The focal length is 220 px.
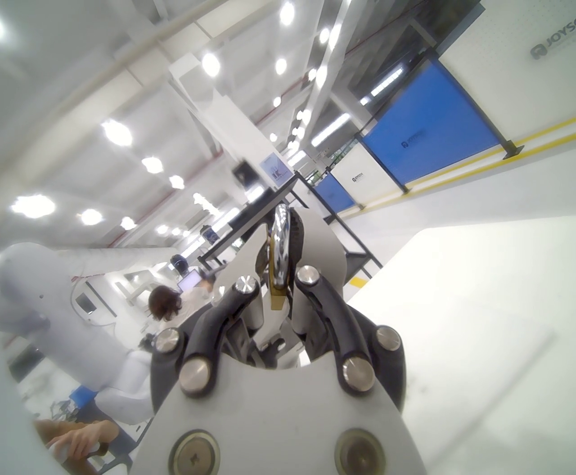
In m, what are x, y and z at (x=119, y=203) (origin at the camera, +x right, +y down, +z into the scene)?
(-3.145, -0.391, 3.912)

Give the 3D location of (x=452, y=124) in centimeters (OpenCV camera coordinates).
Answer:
(154.9, -95.2, 199.1)

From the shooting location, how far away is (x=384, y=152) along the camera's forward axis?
2797mm

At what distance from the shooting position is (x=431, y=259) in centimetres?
51.4

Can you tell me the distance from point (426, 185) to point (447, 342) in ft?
9.14

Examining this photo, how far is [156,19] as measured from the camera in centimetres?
221.7

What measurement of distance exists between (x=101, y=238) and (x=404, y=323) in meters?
5.54

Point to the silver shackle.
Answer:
(281, 242)

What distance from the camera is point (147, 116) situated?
9.676 feet

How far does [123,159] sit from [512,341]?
4273mm

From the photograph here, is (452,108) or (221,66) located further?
(221,66)

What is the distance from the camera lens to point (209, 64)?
108.52 inches

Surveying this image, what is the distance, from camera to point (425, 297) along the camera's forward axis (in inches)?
16.96

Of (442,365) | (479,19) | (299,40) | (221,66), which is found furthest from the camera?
(299,40)

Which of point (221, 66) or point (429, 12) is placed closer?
point (221, 66)

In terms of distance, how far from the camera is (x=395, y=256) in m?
0.66

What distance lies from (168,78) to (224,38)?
0.82m

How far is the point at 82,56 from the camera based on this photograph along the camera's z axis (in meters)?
1.99
